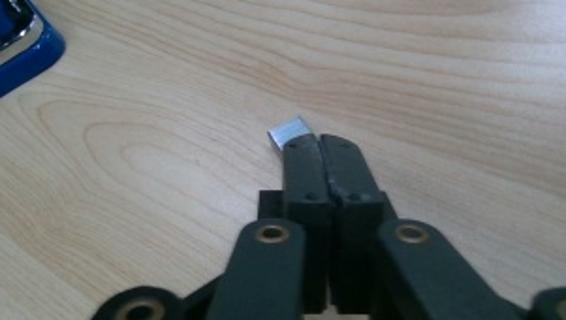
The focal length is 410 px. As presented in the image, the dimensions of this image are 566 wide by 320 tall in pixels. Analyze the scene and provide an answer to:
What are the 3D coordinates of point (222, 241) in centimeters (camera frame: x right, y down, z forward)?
(-1.8, 2.5, 12.6)

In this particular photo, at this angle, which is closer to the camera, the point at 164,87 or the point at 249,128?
the point at 249,128

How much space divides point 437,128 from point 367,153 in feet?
0.082

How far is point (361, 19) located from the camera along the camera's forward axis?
0.172 m

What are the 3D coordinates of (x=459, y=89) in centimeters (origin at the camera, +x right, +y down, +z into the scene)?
(6.3, -2.5, 14.5)

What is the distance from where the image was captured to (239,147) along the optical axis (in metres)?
0.145

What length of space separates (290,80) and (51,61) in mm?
115

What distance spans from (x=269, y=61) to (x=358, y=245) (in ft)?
0.354

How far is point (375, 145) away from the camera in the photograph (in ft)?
0.451

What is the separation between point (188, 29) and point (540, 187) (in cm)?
15.4

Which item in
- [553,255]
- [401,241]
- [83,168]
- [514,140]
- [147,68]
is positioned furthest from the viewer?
[147,68]

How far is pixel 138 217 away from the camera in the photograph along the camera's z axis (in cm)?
13.6

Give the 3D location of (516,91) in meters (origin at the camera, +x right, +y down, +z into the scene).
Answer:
(0.081, -0.024, 0.140)

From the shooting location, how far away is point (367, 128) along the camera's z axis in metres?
0.142

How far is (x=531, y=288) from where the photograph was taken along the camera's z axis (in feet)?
0.348

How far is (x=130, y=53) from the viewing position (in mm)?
185

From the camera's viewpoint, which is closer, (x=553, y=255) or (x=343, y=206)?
(x=343, y=206)

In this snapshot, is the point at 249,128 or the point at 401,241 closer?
the point at 401,241

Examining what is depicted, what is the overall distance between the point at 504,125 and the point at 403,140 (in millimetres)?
33

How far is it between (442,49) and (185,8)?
121mm

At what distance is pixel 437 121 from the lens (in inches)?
5.46

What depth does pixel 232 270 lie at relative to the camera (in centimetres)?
6.1

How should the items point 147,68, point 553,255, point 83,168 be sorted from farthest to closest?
1. point 147,68
2. point 83,168
3. point 553,255
